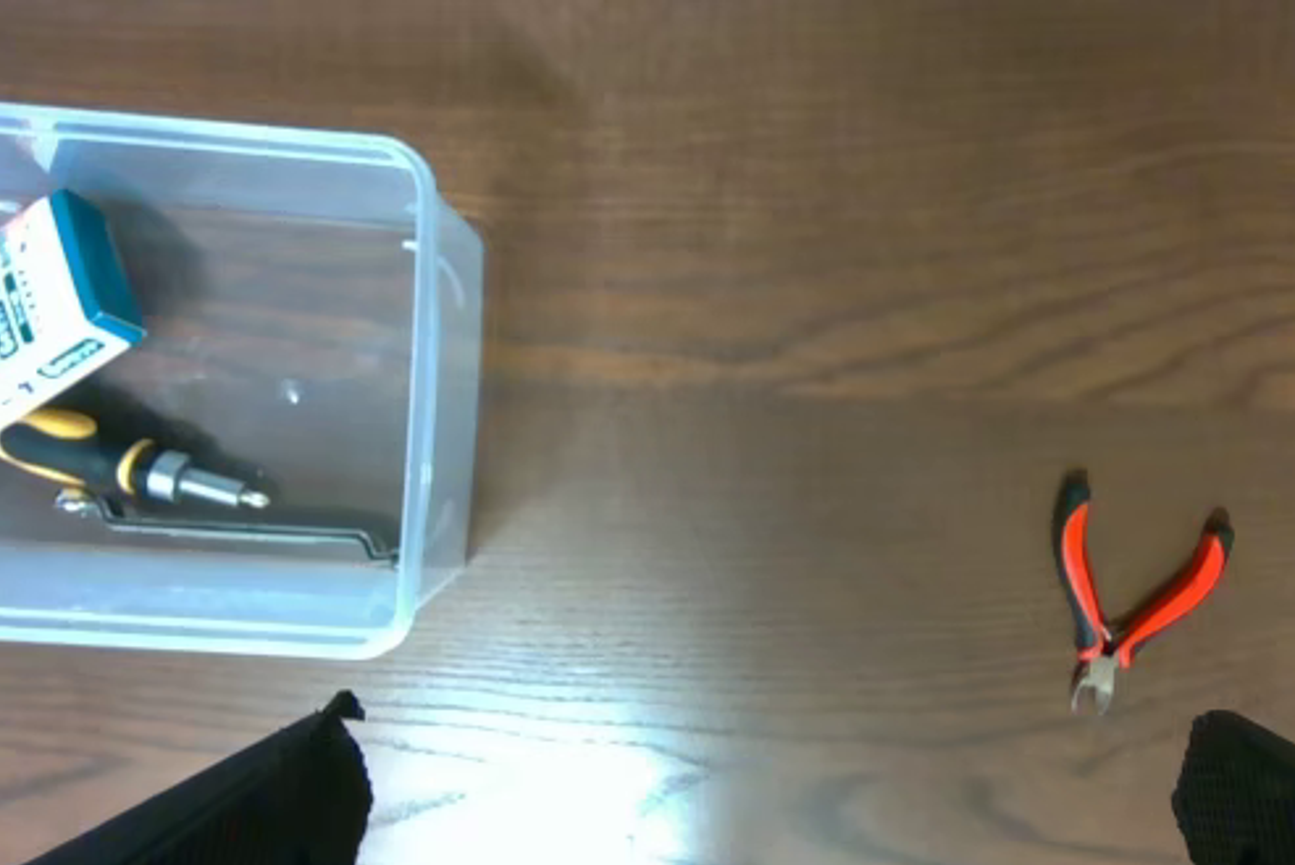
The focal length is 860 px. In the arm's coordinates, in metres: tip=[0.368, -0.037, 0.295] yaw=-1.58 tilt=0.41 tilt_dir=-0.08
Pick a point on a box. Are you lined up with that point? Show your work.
Box: pixel (303, 253)
Going straight down, the gripper lands at: (748, 532)
Offset right in the image ≈ -0.206 m
Offset up in the image ≈ 0.128 m
Image right, in the arm's axes = (cos(yaw), sin(yaw)) = (cos(-1.58), sin(-1.58)) = (-0.009, -1.000)
Image up, in the arm's axes = (-sin(yaw), cos(yaw)) = (1.000, -0.009)
Move = offset right × image right + offset up × image up = -0.206 × (-0.009, -1.000) + 0.128 × (1.000, -0.009) = (0.130, 0.205) m
Goal = tip + move = (0.368, -0.037) + (0.130, 0.205) = (0.498, 0.168) m
Length of the move = √(0.130² + 0.205²) = 0.243 m
Lined up (within 0.02 m)? 0.243 ≥ 0.02, so no
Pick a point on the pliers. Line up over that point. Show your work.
Pliers: pixel (1107, 645)
Going straight down, the gripper lands at: (748, 532)
Offset right in the image ≈ 0.170 m
Offset up in the image ≈ -0.053 m
Image right, in the arm's axes = (cos(yaw), sin(yaw)) = (cos(-1.58), sin(-1.58)) = (-0.009, -1.000)
Image up, in the arm's axes = (-sin(yaw), cos(yaw)) = (1.000, -0.009)
Move = offset right × image right + offset up × image up = 0.170 × (-0.009, -1.000) + (-0.053) × (1.000, -0.009) = (-0.055, -0.170) m
Goal = tip + move = (0.368, -0.037) + (-0.055, -0.170) = (0.313, -0.207) m
Length of the move = √((-0.055)² + (-0.170)²) = 0.179 m
Lined up before the move (within 0.02 m)? 0.179 ≥ 0.02, so no
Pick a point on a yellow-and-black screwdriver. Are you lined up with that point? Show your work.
Yellow-and-black screwdriver: pixel (51, 445)
Going straight down, the gripper lands at: (748, 532)
Offset right in the image ≈ -0.303 m
Offset up in the image ≈ 0.038 m
Image right, in the arm's axes = (cos(yaw), sin(yaw)) = (cos(-1.58), sin(-1.58)) = (-0.009, -1.000)
Image up, in the arm's axes = (-sin(yaw), cos(yaw)) = (1.000, -0.009)
Move = offset right × image right + offset up × image up = -0.303 × (-0.009, -1.000) + 0.038 × (1.000, -0.009) = (0.041, 0.303) m
Goal = tip + move = (0.368, -0.037) + (0.041, 0.303) = (0.409, 0.266) m
Length of the move = √(0.041² + 0.303²) = 0.306 m
Lined up (within 0.02 m)? 0.306 ≥ 0.02, so no
